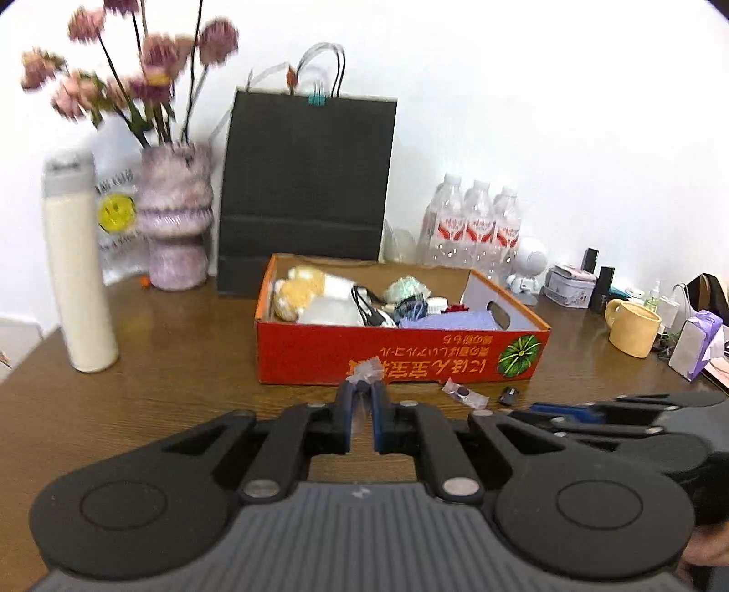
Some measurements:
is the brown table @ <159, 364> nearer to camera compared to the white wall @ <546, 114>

yep

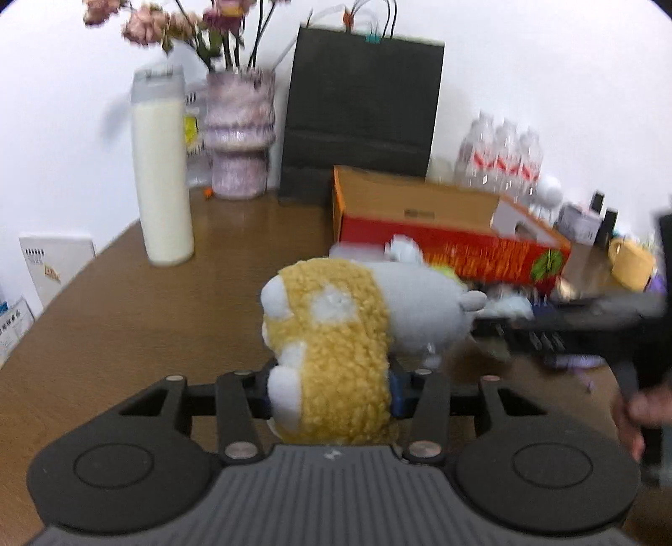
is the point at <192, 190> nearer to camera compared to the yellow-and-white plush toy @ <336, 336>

nope

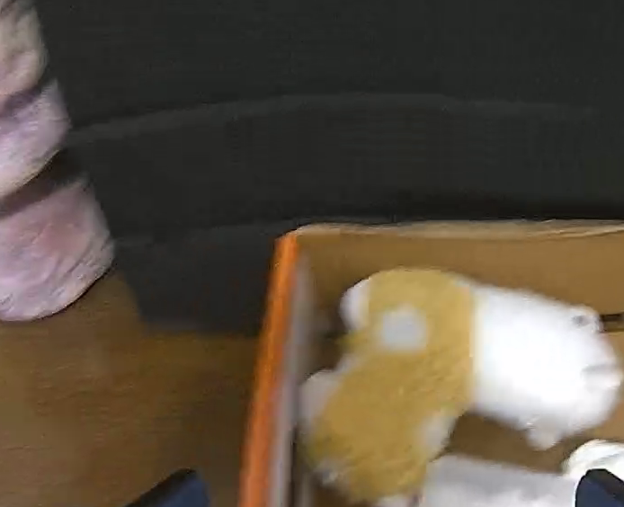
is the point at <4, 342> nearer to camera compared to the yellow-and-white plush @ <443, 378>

nope

